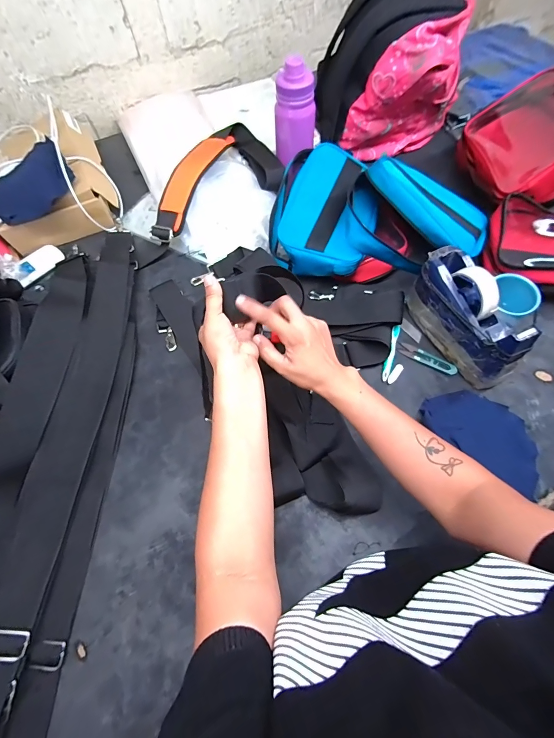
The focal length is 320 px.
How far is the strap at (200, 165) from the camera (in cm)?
68.1
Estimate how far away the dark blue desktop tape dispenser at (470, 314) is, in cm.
50.3
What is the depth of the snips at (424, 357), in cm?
54.0
